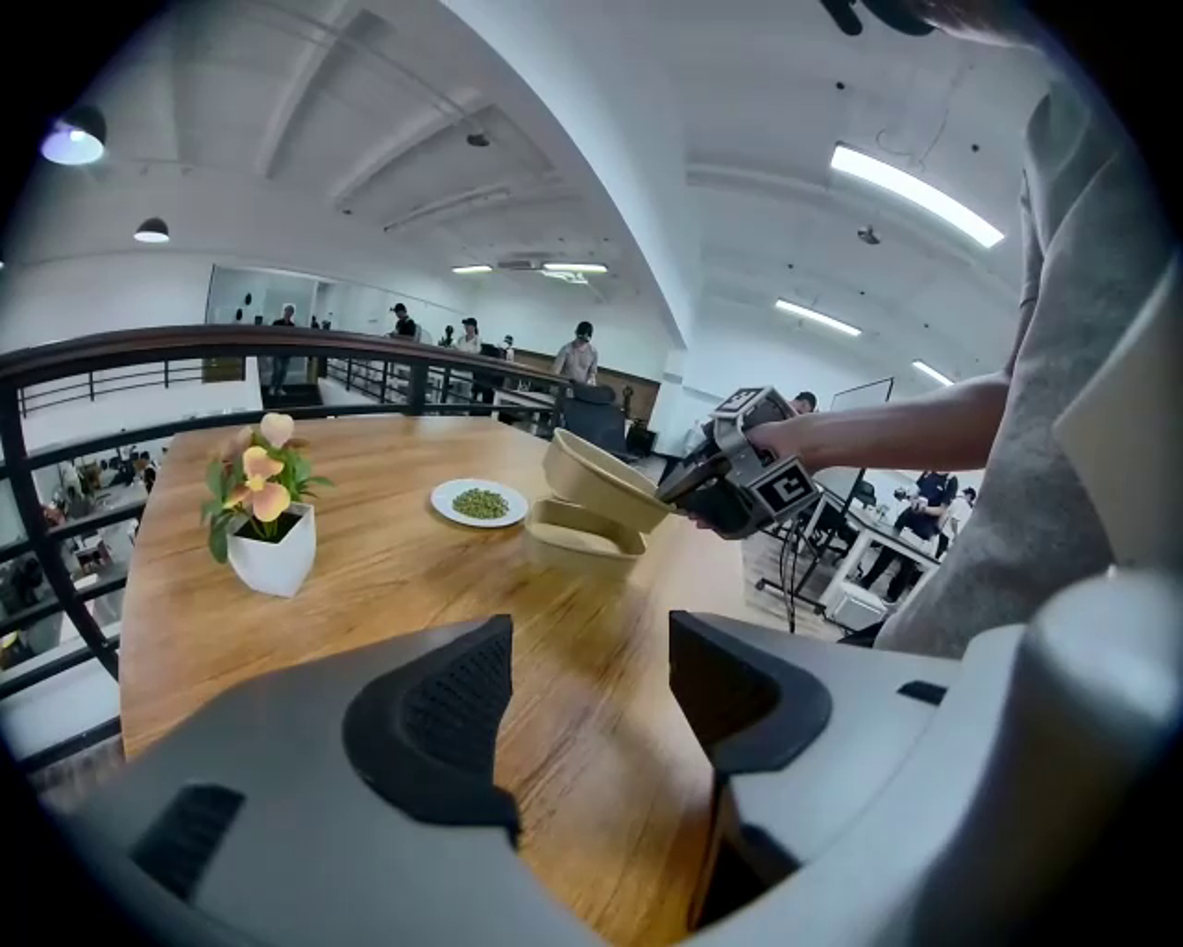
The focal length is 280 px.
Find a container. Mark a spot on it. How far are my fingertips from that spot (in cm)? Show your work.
Where the fingertips would meet: pixel (609, 606), depth ≈ 11.0 cm
Container: pixel (585, 474), depth ≈ 31.0 cm
Ahead = object depth − fingertip depth = 31.0 − 11.0 = 20.0 cm
Right of the fingertips ≈ -1.4 cm
Down from the fingertips ≈ -5.8 cm
Total distance = √(ahead² + right² + down²) = √(20.0² + (-1.4)² + (-5.8)²) = 20.9 cm
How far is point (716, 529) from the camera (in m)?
0.32
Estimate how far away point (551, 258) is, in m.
4.30
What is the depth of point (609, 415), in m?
1.78
